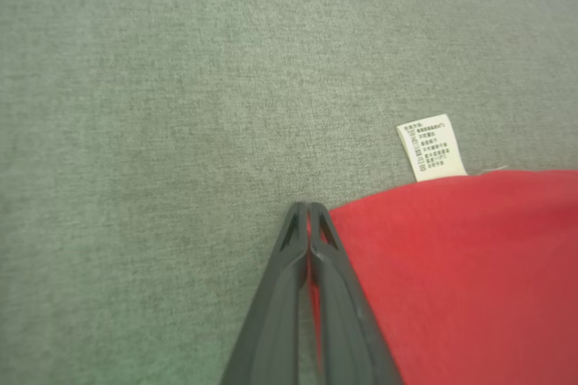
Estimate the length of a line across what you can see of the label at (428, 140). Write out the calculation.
True span ≈ 2.9 cm
Edges: (421, 119), (440, 177)
Span in pixels = √((440 - 421)² + (177 - 119)²) = 61 px
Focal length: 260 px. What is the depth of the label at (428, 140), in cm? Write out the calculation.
Distance = focal length × true span / span in pixels = 260 × 2.9 / 61 = 12.4 cm
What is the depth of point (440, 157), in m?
0.12
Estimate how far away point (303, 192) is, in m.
0.10
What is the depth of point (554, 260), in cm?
11.5
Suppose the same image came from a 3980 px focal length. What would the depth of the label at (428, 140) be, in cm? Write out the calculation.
Distance = focal length × true span / span in pixels = 3980 × 2.9 / 61 = 189.2 cm
